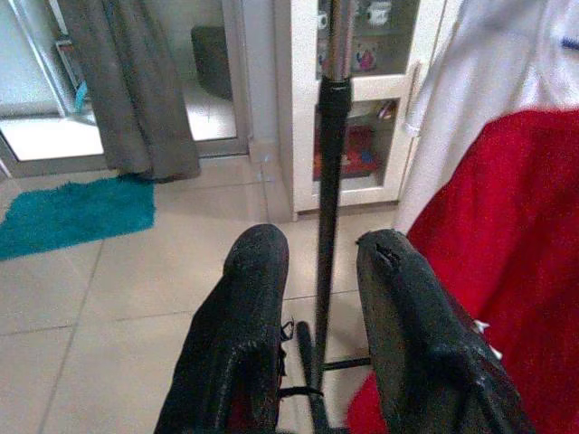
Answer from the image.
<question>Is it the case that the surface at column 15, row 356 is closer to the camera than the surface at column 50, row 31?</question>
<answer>Yes.</answer>
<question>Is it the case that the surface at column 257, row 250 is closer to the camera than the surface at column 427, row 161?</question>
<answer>Yes.</answer>
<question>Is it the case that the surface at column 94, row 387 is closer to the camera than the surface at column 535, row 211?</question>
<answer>No.</answer>
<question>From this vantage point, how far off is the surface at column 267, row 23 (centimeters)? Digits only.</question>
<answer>103.9</answer>
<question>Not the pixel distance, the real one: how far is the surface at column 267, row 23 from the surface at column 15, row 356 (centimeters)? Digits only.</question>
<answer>109.9</answer>
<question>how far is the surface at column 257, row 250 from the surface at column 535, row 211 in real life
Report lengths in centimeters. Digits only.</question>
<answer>27.5</answer>
